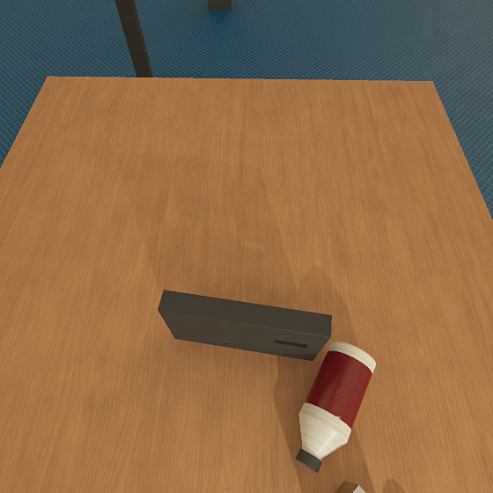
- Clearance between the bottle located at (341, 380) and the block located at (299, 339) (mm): 10
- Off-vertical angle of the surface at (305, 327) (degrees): 89
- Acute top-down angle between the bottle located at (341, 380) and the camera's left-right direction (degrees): 60
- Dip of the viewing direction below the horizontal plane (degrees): 59
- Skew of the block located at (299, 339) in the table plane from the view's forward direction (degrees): 81
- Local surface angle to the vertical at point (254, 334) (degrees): 0
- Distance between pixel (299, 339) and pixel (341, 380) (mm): 77
